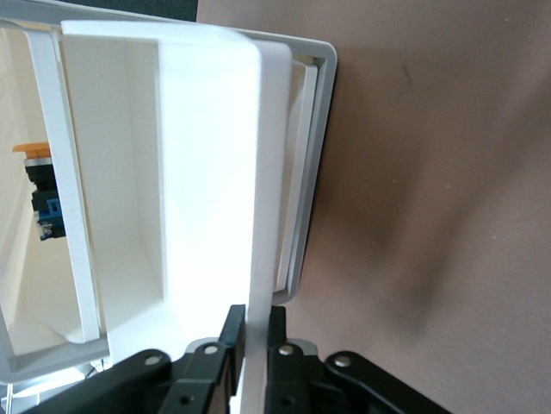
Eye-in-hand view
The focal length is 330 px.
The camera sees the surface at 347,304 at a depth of 0.323 m.
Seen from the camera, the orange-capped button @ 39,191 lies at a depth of 0.263 m.
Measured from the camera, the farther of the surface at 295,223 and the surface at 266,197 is the surface at 295,223.
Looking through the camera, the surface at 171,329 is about 0.321 m away.
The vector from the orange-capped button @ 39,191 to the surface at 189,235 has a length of 0.126 m.
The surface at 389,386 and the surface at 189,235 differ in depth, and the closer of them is the surface at 389,386.
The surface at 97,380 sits 0.099 m from the camera.
